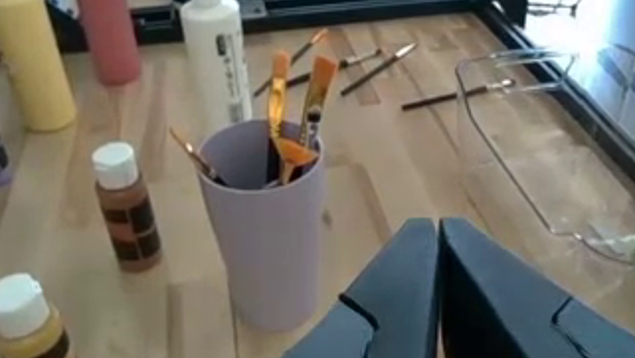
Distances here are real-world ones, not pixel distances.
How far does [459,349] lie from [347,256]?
1.360 ft

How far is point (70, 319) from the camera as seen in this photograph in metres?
0.47

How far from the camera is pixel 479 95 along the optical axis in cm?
67.9

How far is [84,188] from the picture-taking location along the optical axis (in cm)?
58.3

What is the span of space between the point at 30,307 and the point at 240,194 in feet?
0.40

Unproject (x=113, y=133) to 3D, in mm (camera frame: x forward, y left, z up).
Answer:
(649, 197, 45)

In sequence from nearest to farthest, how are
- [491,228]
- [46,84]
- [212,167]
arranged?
[212,167] < [491,228] < [46,84]

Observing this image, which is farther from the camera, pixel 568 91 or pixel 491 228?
pixel 568 91

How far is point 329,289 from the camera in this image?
47.6 cm

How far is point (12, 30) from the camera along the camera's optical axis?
0.59m

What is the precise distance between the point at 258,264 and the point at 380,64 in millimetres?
392

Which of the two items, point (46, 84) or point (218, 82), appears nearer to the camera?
point (218, 82)

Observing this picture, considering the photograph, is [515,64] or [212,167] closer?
[212,167]

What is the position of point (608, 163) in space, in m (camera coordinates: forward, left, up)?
(0.573, -0.272, 0.014)

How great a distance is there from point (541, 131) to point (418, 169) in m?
0.14

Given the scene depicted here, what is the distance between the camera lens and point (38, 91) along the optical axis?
629 mm

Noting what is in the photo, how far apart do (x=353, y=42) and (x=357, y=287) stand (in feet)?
2.40

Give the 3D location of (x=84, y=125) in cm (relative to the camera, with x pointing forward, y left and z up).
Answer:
(66.5, 23.0, 5.4)

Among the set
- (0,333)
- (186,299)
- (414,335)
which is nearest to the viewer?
(414,335)

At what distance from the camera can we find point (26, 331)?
1.163 feet

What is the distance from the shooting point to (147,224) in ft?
1.59

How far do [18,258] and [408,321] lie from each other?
50.8 centimetres

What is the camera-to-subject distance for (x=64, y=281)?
19.54 inches
